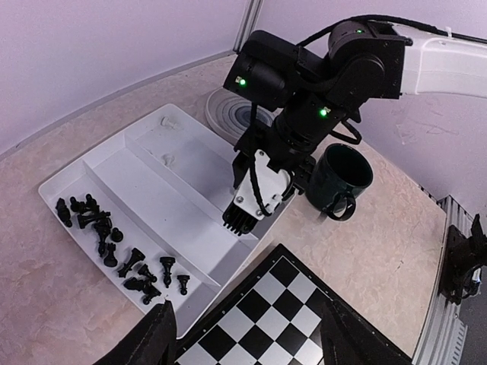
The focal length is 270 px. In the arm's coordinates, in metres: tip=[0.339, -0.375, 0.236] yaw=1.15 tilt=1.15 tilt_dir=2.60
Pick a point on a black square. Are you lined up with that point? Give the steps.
Black square: at (217, 342)
Where the gripper would land if lowered straight down: (197, 347)
Gap right in the picture ≈ 0.021 m
Gap up in the picture ≈ 0.008 m
Picture right, in the arm's axes = (cos(yaw), sin(yaw)) = (cos(1.15), sin(1.15)) = (0.408, 0.913)
Picture up, in the arm's axes = (-sin(yaw), cos(yaw)) = (-0.913, 0.408)
Move = gap right × picture right + gap up × picture up = 0.021 × (0.408, 0.913) + 0.008 × (-0.913, 0.408) = (0.001, 0.022) m
Goal = tip + move = (0.339, -0.375) + (0.001, 0.022) = (0.340, -0.353) m
Length of the move = √(0.001² + 0.022²) = 0.022 m
Lined up (within 0.02 m)? 0.022 ≥ 0.02, so no
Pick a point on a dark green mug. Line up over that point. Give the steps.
Dark green mug: at (330, 195)
Where the gripper would land if lowered straight down: (197, 347)
Gap right in the picture ≈ 0.181 m
Gap up in the picture ≈ 0.212 m
Picture right, in the arm's axes = (cos(yaw), sin(yaw)) = (cos(1.15), sin(1.15)) = (0.408, 0.913)
Picture up, in the arm's axes = (-sin(yaw), cos(yaw)) = (-0.913, 0.408)
Move = gap right × picture right + gap up × picture up = 0.181 × (0.408, 0.913) + 0.212 × (-0.913, 0.408) = (-0.120, 0.252) m
Goal = tip + move = (0.339, -0.375) + (-0.120, 0.252) = (0.219, -0.123) m
Length of the move = √((-0.120)² + 0.252²) = 0.279 m
Lined up to begin with (within 0.02 m)? 0.279 ≥ 0.02, so no
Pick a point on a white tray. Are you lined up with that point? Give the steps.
White tray: at (161, 175)
Where the gripper would land if lowered straight down: (197, 347)
Gap right in the picture ≈ -0.071 m
Gap up in the picture ≈ 0.235 m
Picture right, in the arm's axes = (cos(yaw), sin(yaw)) = (cos(1.15), sin(1.15)) = (0.408, 0.913)
Picture up, in the arm's axes = (-sin(yaw), cos(yaw)) = (-0.913, 0.408)
Move = gap right × picture right + gap up × picture up = -0.071 × (0.408, 0.913) + 0.235 × (-0.913, 0.408) = (-0.244, 0.031) m
Goal = tip + move = (0.339, -0.375) + (-0.244, 0.031) = (0.095, -0.344) m
Length of the move = √((-0.244)² + 0.031²) = 0.246 m
Lined up (within 0.02 m)? 0.246 ≥ 0.02, so no
